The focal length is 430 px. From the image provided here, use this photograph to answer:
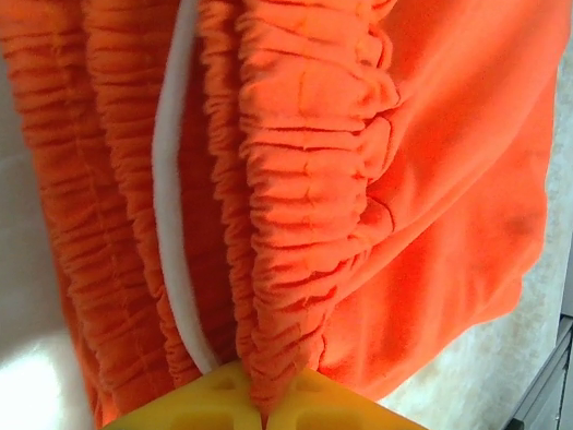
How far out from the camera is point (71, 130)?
0.087m

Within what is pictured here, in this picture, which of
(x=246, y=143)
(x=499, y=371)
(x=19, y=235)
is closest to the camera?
(x=246, y=143)

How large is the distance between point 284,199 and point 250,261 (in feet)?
0.044

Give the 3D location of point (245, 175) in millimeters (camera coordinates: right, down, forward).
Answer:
(-7, -7, 74)

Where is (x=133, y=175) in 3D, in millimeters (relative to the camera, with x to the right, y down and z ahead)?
(-31, -8, 86)

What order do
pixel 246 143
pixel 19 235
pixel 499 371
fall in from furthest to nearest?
1. pixel 499 371
2. pixel 19 235
3. pixel 246 143

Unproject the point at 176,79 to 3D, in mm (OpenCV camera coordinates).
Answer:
(-19, -24, 75)

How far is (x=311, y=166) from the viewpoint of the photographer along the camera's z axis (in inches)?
2.88

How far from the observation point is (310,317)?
0.076 m

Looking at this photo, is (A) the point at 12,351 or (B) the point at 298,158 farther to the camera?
(A) the point at 12,351

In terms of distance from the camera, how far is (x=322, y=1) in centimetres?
6.9

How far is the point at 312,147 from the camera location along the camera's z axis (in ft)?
0.241

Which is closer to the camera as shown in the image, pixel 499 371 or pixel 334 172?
pixel 334 172

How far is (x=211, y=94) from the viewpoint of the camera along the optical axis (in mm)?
71

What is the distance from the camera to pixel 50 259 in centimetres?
9.5

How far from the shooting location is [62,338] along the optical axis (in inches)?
3.93

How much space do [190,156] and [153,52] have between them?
2.3 cm

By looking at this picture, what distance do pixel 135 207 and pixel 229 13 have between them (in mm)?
42

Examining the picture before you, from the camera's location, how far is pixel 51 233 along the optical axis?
9.0 cm

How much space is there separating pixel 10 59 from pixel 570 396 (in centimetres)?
75.1

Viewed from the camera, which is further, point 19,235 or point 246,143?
point 19,235

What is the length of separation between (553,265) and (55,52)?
496 millimetres

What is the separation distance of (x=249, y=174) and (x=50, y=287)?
6.0 cm
